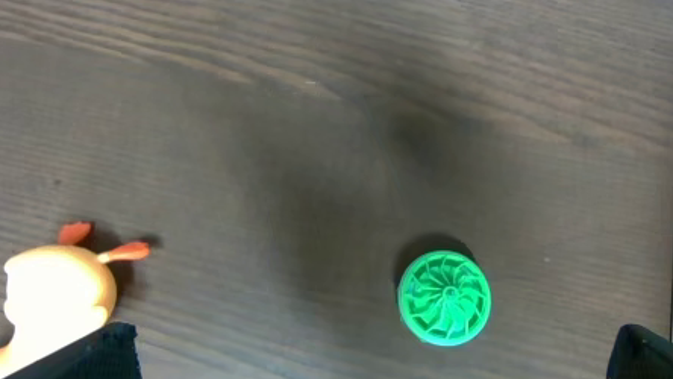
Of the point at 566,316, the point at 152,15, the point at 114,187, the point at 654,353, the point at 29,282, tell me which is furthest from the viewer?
the point at 152,15

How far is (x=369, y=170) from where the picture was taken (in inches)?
12.63

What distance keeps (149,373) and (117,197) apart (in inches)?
4.24

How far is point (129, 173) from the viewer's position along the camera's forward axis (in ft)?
1.050

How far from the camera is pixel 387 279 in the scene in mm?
299

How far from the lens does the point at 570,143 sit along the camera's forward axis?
0.327 metres

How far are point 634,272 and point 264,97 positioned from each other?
0.266 metres

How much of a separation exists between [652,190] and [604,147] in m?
0.042

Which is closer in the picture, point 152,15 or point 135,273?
point 135,273

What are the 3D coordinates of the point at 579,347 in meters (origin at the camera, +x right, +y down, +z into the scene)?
(0.146, 0.095, 0.286)

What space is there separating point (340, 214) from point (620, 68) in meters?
0.233

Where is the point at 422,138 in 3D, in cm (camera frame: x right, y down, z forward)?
(5.8, -3.4, 32.8)

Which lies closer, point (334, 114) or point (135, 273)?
point (135, 273)

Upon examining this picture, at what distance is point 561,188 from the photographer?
31.7cm

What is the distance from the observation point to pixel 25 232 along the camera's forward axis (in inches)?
12.13

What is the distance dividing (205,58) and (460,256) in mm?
218

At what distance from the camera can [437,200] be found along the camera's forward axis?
1.032ft

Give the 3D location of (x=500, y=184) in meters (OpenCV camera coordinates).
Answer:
(0.109, -0.004, 0.318)

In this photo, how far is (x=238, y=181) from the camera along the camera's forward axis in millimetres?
318

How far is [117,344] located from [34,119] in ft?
0.964

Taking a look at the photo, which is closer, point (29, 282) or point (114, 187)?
point (29, 282)

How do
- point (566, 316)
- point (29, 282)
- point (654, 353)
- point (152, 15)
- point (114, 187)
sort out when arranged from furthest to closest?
point (152, 15) → point (114, 187) → point (566, 316) → point (29, 282) → point (654, 353)

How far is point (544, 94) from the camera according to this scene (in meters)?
0.338
